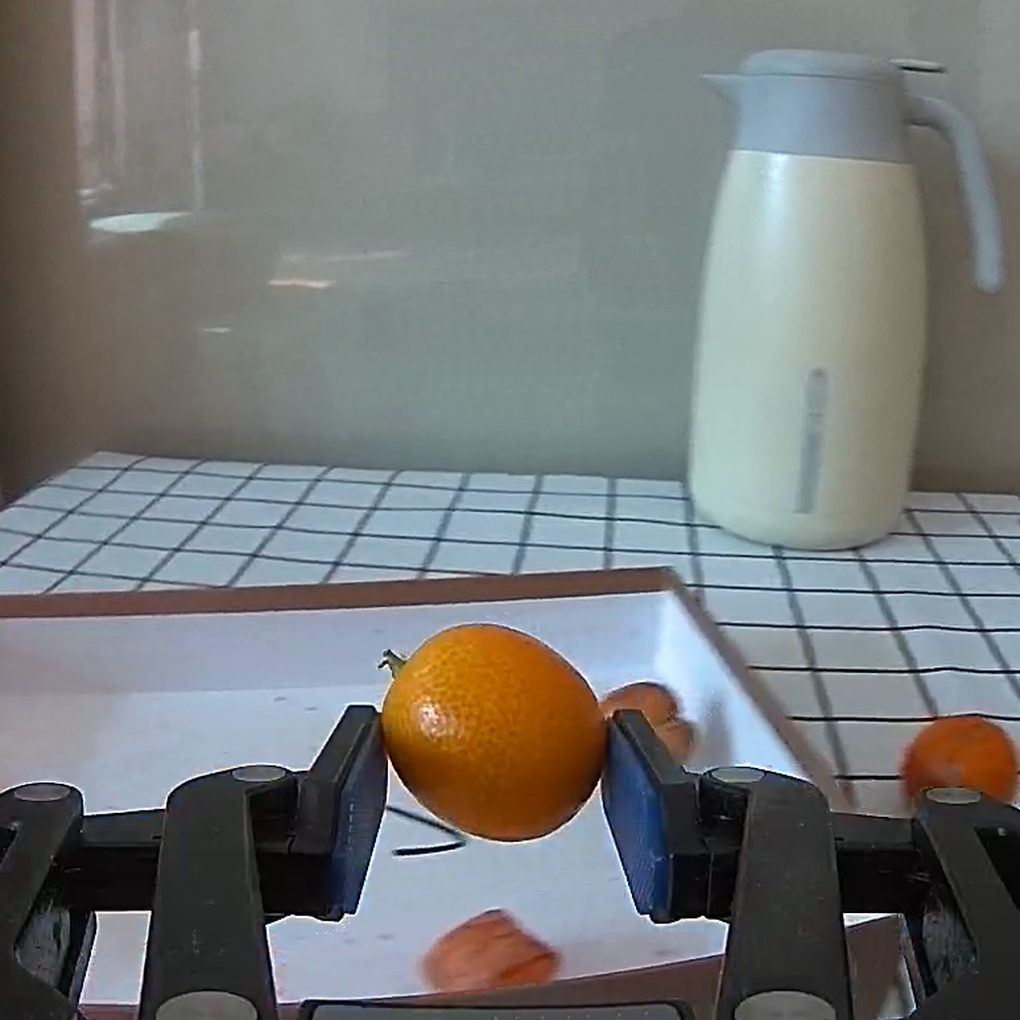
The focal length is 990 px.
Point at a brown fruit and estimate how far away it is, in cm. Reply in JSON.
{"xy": [486, 949], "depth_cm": 23.5}
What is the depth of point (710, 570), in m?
0.516
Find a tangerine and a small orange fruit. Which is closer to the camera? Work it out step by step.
Tangerine: at (962, 747), depth: about 30.3 cm
Small orange fruit: at (494, 729), depth: about 13.5 cm
Comparison: 13.5 < 30.3
Answer: small orange fruit
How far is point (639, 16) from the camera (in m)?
0.578
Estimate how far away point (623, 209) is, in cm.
61.9
